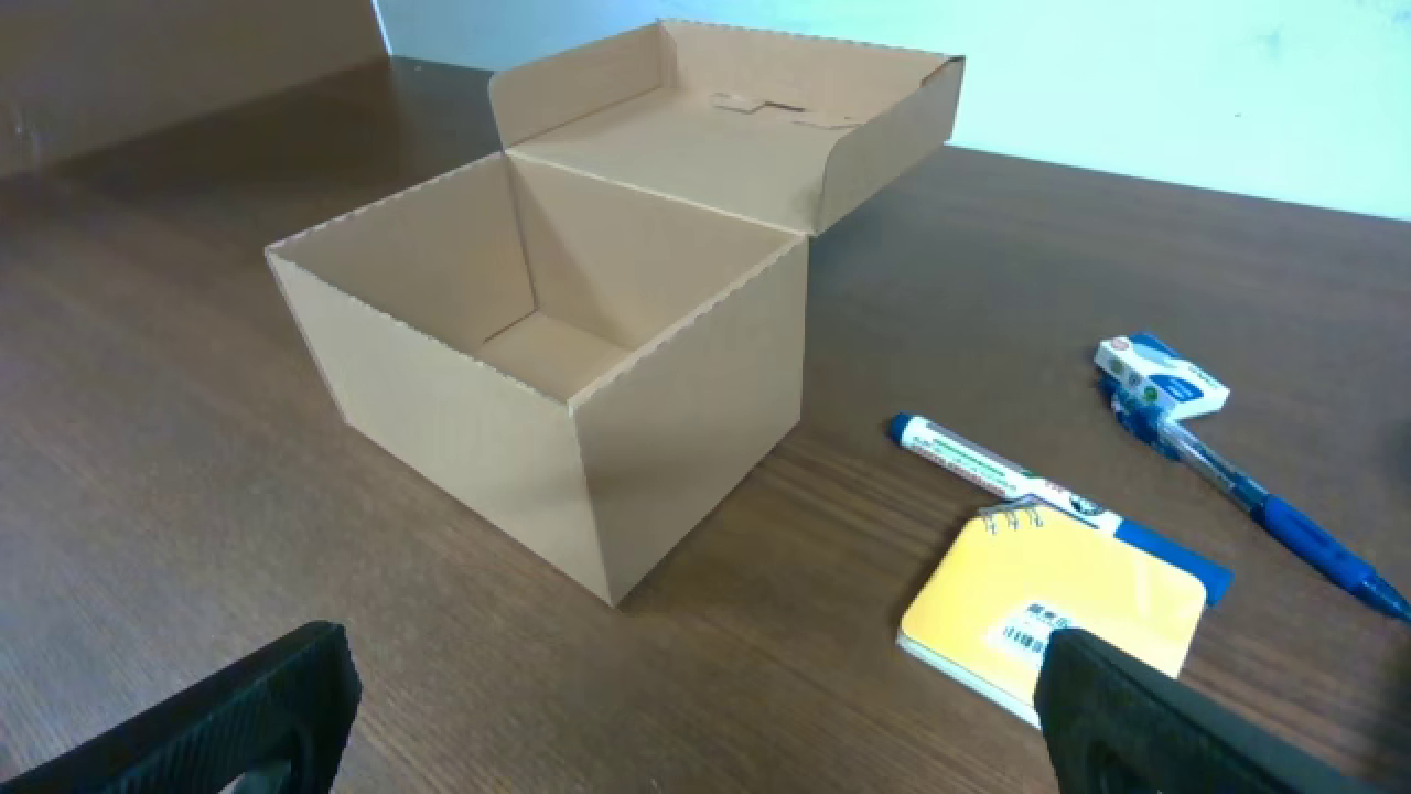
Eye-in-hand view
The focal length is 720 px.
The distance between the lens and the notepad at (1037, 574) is 0.258 metres.
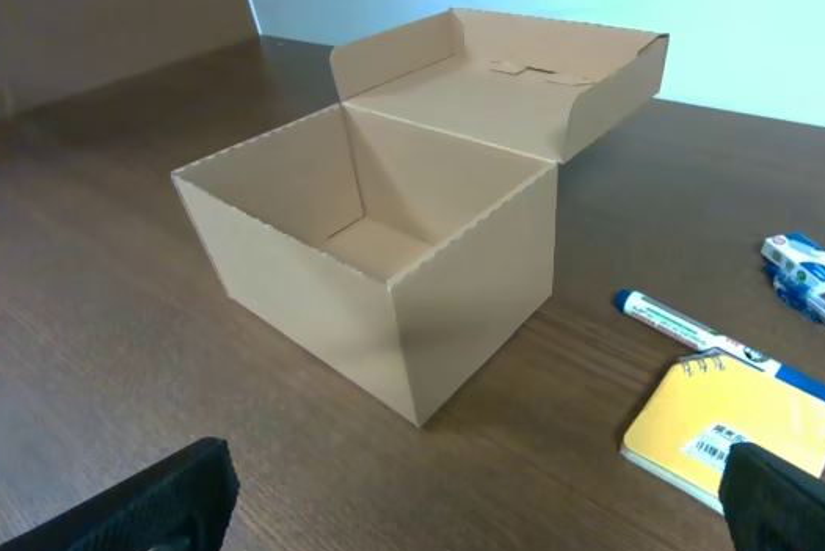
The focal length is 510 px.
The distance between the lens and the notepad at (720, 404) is 0.258 metres.
